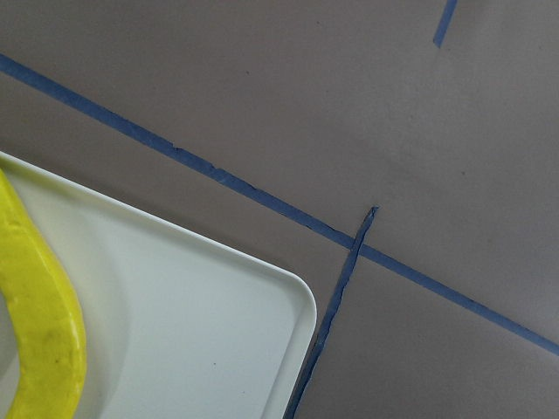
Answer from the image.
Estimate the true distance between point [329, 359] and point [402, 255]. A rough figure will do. Approximately 11 centimeters.
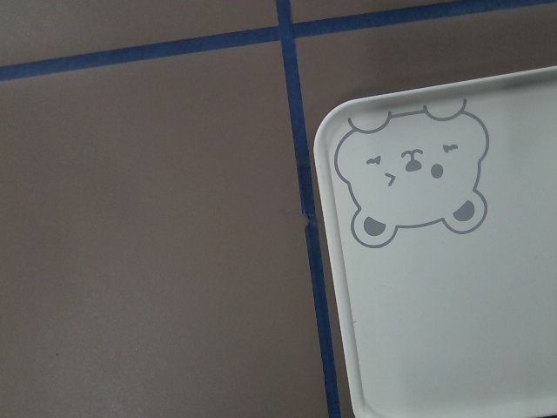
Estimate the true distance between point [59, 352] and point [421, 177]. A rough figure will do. Approximately 31 centimeters.
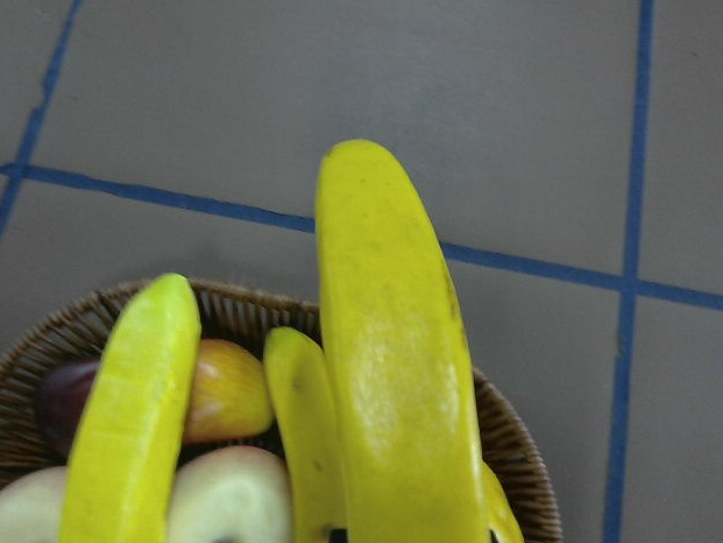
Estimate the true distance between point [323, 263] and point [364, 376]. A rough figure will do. Approximately 4 centimeters.
